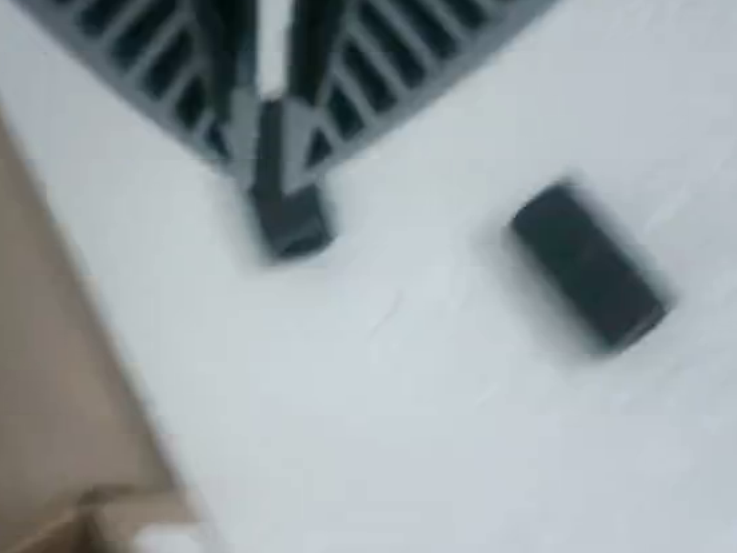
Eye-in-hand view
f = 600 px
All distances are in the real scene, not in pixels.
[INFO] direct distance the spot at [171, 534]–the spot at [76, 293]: 11.3 centimeters
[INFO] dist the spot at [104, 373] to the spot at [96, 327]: 2.0 centimeters
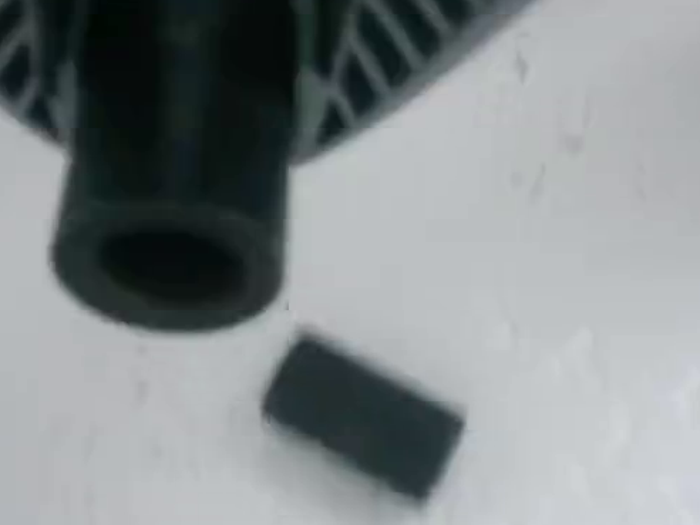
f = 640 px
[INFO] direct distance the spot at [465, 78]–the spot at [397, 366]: 11.6 centimeters
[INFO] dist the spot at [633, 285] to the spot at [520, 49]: 10.5 centimeters
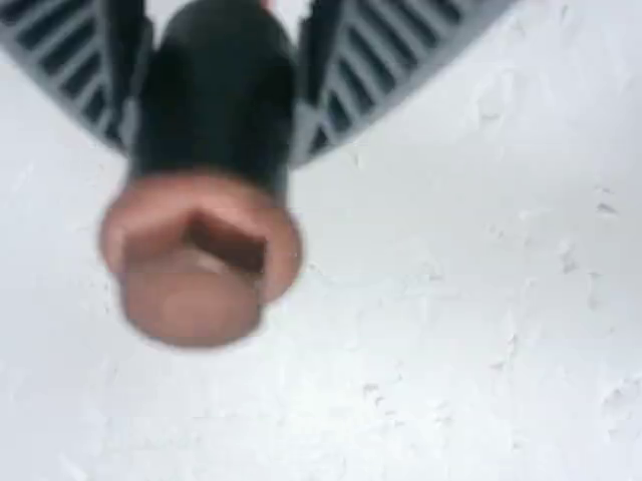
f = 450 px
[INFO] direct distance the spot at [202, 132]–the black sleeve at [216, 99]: 1.1 centimeters
